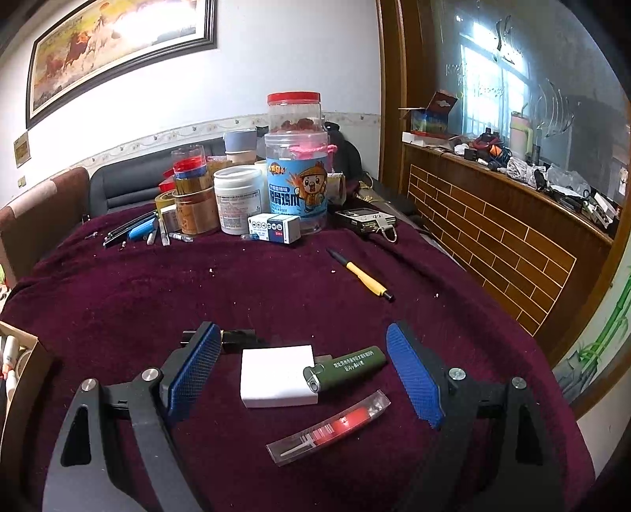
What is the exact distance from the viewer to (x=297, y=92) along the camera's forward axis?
0.955 ft

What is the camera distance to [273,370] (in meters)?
0.166

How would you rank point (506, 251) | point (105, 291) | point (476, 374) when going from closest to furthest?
point (476, 374), point (105, 291), point (506, 251)

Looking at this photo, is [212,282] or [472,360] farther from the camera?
[212,282]

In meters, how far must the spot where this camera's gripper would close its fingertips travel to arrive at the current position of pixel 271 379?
0.064

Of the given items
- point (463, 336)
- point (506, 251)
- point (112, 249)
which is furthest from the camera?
point (506, 251)

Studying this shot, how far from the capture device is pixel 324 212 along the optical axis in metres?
0.400

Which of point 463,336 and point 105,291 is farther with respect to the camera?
point 105,291

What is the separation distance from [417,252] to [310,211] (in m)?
0.174

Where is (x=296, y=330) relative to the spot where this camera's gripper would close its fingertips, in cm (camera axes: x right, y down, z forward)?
(-0.7, 3.5, 10.4)

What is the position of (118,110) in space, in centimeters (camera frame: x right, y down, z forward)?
(-129.3, -104.6, 109.1)

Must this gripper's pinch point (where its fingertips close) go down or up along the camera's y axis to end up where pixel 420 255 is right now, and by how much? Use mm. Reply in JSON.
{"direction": "up", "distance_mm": 41}

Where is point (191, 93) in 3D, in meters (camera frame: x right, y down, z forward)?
(-0.729, -1.084, 1.205)

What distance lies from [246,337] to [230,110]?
1594 mm

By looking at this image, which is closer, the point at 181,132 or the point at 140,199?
the point at 140,199

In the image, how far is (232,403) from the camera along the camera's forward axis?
0.165 m

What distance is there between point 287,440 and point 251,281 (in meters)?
0.204

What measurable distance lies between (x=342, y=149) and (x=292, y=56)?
0.756m

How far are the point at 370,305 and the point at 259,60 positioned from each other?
5.478ft

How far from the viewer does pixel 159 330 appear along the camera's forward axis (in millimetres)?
227

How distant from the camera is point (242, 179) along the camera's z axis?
363 millimetres

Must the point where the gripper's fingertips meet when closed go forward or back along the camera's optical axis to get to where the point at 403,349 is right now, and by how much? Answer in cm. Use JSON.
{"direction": "back", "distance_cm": 3.6}

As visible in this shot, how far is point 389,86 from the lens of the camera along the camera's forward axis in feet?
3.842

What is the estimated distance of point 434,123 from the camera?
89.3cm

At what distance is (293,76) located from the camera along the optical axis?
4.220 feet

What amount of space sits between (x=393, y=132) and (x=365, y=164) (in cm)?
41.2

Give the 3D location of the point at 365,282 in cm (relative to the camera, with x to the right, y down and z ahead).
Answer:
(7.5, 2.9, 28.3)
